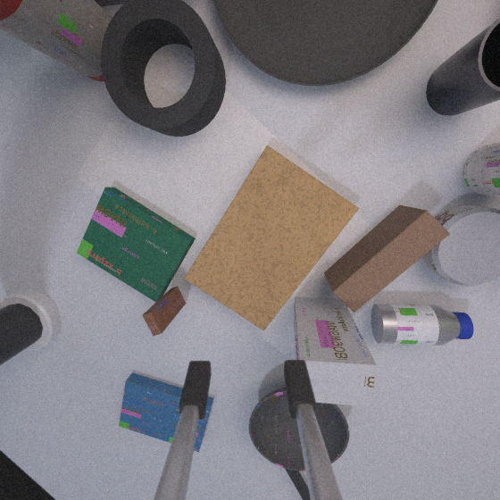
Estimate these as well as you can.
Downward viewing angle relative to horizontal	74°
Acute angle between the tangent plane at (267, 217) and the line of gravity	90°
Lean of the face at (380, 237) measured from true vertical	0°
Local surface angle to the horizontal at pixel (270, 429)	45°
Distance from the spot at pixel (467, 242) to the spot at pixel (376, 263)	10.3 centimetres
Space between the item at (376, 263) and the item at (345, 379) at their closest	1.2 centimetres
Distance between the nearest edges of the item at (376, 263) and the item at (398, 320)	3.4 centimetres
